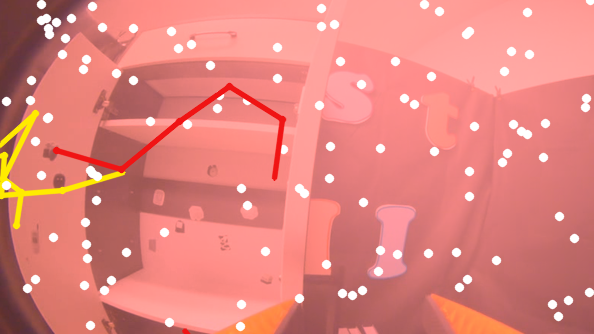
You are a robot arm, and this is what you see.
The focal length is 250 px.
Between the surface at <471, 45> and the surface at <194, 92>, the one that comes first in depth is the surface at <194, 92>.
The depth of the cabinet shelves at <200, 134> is 52.2 centimeters.
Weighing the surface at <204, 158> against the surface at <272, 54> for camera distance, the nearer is the surface at <272, 54>.
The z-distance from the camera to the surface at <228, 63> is 47.2 centimeters.
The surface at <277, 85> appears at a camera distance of 58.1 centimeters.
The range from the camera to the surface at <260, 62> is 46.5 centimeters.
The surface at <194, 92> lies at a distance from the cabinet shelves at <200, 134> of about 24.4 centimeters.
